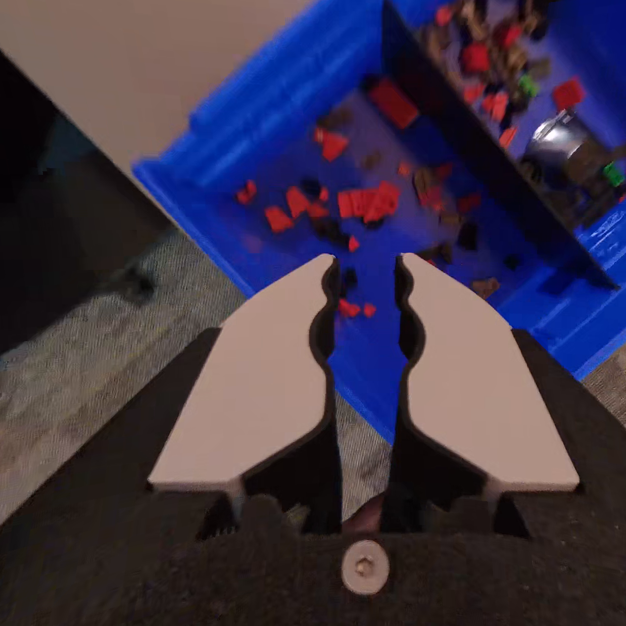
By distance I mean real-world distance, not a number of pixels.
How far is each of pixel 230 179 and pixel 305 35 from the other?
0.096m

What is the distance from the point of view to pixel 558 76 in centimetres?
24.9

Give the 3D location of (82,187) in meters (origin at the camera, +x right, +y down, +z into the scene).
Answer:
(-0.170, -0.098, 0.333)

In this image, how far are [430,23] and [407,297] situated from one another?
243 mm

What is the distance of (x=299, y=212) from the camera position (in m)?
0.275

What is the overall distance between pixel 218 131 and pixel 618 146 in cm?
27.0

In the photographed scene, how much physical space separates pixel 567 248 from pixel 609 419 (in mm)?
184

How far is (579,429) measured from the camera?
2.64 inches

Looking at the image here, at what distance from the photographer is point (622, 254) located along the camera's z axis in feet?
0.726

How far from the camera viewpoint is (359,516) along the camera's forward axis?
0.688ft

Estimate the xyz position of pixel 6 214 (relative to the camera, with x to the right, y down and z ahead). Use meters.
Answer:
(-0.223, -0.077, 0.340)

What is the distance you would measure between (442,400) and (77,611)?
0.194 ft

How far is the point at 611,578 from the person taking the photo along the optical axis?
50 millimetres

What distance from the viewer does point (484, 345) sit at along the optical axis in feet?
0.282

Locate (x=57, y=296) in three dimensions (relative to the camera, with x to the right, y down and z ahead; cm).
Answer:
(-19.0, -1.5, 34.6)

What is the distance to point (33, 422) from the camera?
111.2 centimetres

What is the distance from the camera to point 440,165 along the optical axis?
26.5 centimetres
